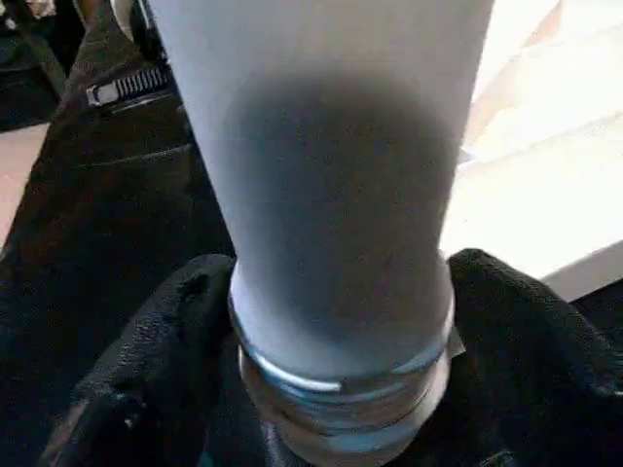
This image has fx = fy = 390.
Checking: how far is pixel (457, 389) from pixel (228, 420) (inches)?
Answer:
about 3.5 in
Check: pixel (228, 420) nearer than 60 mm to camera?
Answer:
no
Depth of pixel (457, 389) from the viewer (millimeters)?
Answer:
about 147 mm
